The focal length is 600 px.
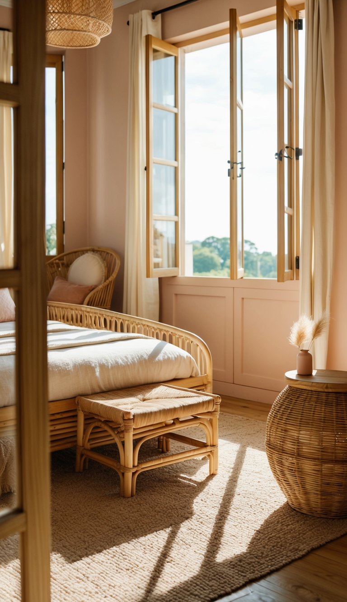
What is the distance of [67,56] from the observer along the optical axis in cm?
523

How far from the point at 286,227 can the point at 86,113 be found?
252cm

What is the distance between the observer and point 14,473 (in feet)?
2.93

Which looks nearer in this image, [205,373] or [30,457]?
[30,457]

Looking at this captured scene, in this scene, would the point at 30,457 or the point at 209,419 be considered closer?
the point at 30,457

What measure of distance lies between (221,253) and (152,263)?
11.3 ft

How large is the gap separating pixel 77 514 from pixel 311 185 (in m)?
2.36

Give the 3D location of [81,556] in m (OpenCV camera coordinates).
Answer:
(-0.29, 0.81, 1.90)

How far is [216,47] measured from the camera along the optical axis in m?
4.87

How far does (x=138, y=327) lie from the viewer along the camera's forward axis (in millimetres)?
3533

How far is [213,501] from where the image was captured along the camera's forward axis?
7.80 ft

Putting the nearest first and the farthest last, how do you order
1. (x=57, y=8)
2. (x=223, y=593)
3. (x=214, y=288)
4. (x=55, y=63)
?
(x=223, y=593)
(x=57, y=8)
(x=214, y=288)
(x=55, y=63)

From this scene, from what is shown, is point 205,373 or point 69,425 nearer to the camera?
point 69,425

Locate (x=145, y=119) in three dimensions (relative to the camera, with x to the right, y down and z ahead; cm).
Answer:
(-20, -134, 443)

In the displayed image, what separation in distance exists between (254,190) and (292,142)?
147 cm

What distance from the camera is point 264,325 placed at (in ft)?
13.6

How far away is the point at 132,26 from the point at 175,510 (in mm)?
3846

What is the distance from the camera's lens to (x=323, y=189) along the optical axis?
11.8 ft

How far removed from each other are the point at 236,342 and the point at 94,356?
182cm

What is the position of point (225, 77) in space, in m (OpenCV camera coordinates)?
(0.44, -1.88, 5.06)

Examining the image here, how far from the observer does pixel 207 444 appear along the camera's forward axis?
8.69 feet

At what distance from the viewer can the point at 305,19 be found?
363cm

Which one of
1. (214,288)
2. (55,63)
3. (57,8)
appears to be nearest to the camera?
(57,8)
